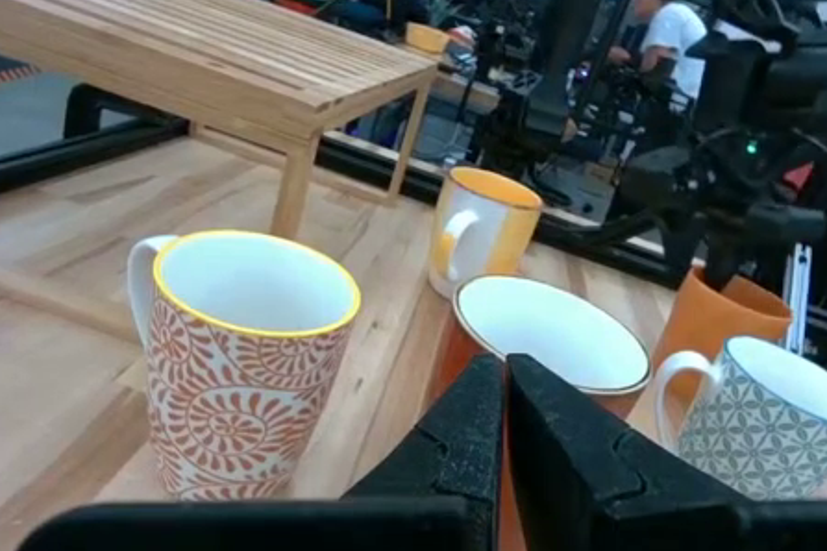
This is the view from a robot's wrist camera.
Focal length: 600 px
Would the brown-orange mug at 513,315 be described as being to the right of the gripper? True or false?
true

Is the handle at 135,291 farther than 100 mm from the gripper's fingertips by straight-line distance? True or false?
true

